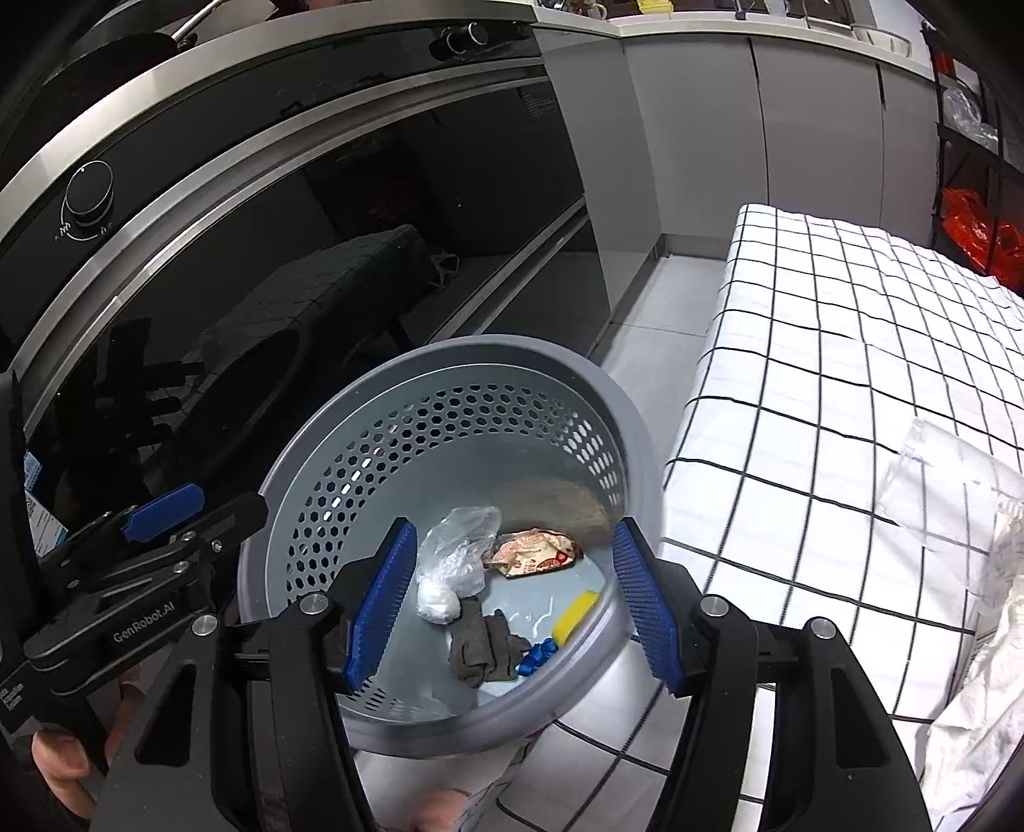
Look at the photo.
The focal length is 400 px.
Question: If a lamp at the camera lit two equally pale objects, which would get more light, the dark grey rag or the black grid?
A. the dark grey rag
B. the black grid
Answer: B.

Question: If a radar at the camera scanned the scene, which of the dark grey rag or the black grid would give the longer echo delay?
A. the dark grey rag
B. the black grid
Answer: A.

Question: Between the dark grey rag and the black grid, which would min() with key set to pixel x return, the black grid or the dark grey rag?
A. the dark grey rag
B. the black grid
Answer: A.

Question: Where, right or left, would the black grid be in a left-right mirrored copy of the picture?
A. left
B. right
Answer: A.

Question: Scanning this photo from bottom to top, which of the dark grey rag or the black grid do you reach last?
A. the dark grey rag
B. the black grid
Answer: B.

